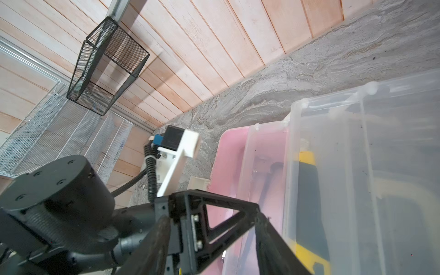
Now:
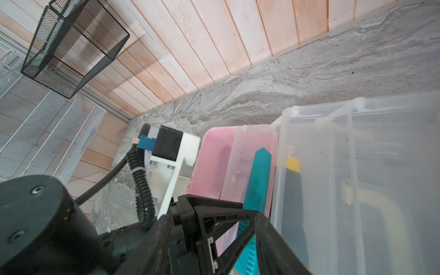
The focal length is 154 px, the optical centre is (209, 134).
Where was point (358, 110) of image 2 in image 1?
[371, 95]
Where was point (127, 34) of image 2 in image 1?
[147, 54]
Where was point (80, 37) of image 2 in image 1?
[110, 62]
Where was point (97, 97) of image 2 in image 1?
[125, 112]
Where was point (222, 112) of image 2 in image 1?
[238, 114]
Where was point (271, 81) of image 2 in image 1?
[285, 78]
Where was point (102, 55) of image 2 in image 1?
[128, 75]
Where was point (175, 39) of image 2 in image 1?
[189, 51]
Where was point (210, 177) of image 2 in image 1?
[228, 178]
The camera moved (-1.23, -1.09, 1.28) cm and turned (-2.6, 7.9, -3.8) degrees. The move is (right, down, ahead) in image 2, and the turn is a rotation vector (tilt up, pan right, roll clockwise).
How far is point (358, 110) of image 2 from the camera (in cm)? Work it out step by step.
In image 1: (371, 95)
Lens distortion: small
Corrected for the turn = (371, 95) rotated by (2.6, -7.9, 3.8) degrees = (335, 102)
Parallax in x = 335 - 358 = -23 px
Pixels from centre = 335 - 209 = 126 px
Depth = (focal length × move right - pixels from centre × move ahead) / parallax = (154 × (-1.23) - 126 × 1.28) / (-23) = (-189.42 - 161.28) / (-23) = -350.7 / (-23) = 15.2 cm
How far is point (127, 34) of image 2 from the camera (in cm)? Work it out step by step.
In image 1: (147, 54)
Lens distortion: small, but non-square pixels can throw off triangulation
Depth by eye ≈ 43.9 cm
